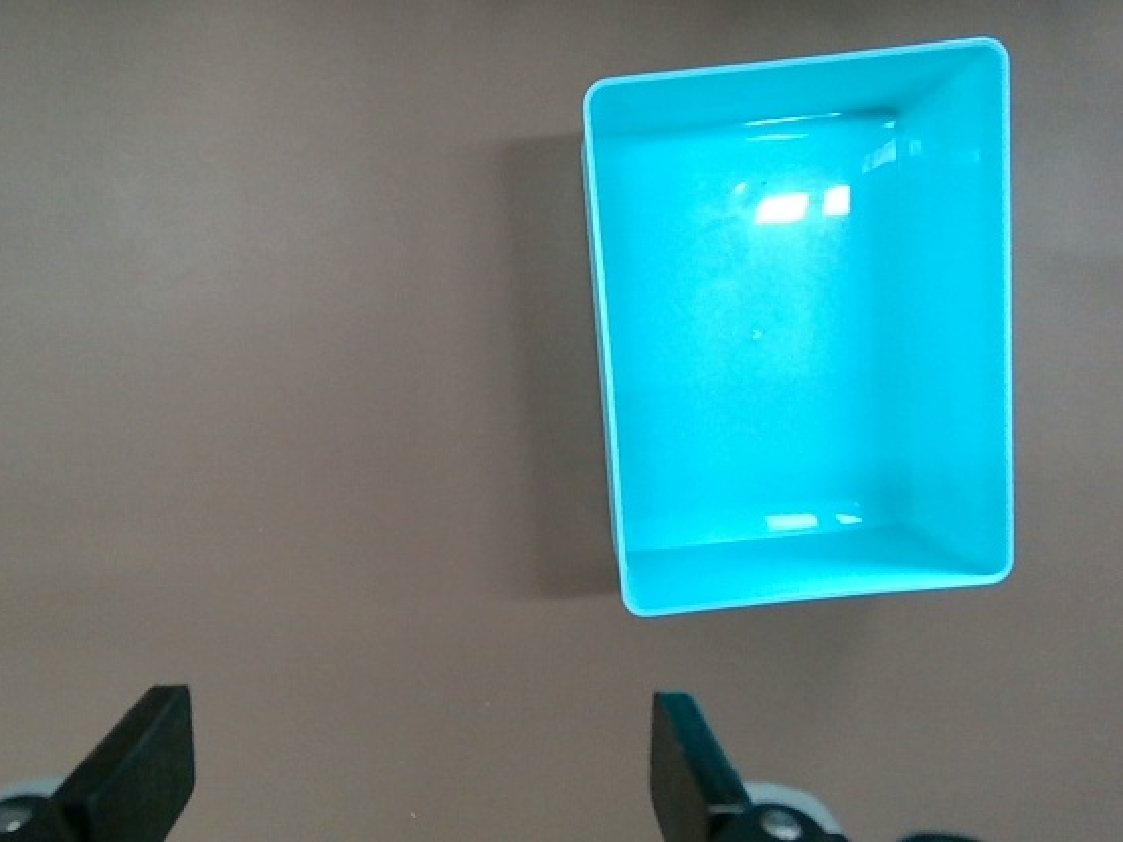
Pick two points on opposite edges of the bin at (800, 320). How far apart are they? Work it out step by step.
True span ≈ 31.9 cm
Edge pixels: (791, 62), (835, 598)
Apparent span = √((835 − 791)² + (598 − 62)²) = 538 px
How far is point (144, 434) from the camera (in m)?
0.578
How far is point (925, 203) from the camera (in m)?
0.519
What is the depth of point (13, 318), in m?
0.569
